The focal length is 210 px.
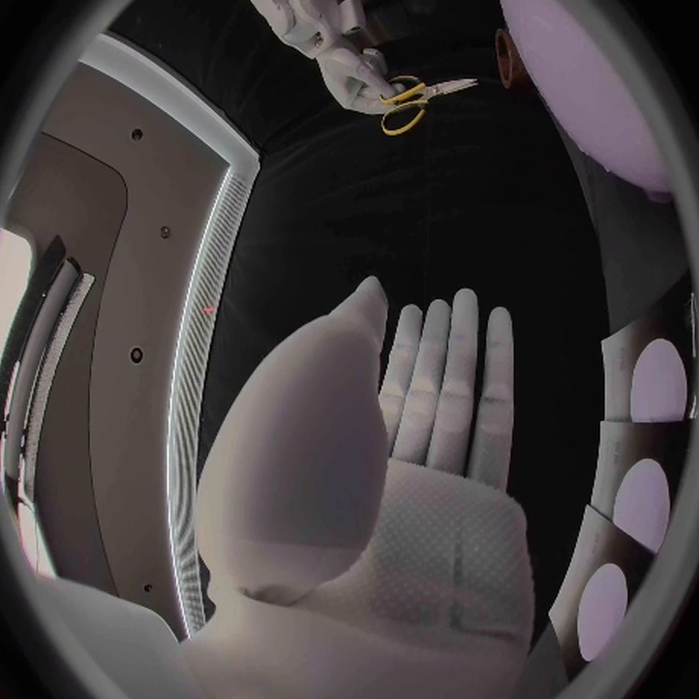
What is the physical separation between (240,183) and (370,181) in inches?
38.87

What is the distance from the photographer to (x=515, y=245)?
0.450 m

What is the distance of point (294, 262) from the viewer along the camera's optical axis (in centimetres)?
86.9

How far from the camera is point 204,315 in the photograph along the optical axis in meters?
1.061

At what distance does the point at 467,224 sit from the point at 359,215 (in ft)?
1.296

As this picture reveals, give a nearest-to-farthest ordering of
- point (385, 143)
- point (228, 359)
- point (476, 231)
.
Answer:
point (476, 231), point (385, 143), point (228, 359)

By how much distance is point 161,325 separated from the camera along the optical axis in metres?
0.854

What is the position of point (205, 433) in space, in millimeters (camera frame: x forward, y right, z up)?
(1018, -866, -405)

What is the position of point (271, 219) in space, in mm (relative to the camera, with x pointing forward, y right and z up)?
(1011, -432, 582)

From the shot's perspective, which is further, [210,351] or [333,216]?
[210,351]

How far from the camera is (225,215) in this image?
1.086m

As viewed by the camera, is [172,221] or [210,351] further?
[210,351]

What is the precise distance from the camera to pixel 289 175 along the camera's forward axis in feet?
3.303

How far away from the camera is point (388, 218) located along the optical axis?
0.663 metres

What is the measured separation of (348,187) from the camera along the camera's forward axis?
78.0 centimetres

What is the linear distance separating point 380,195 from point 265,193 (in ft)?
2.714

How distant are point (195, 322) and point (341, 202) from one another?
98.4 centimetres

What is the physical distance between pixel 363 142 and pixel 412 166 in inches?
12.14

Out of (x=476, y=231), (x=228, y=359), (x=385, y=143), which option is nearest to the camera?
(x=476, y=231)

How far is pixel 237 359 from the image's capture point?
3.136ft

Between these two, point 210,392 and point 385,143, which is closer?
point 385,143

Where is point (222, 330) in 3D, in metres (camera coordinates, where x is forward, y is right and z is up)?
(1.063, -0.740, 0.092)

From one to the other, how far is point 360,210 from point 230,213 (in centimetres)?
95.2
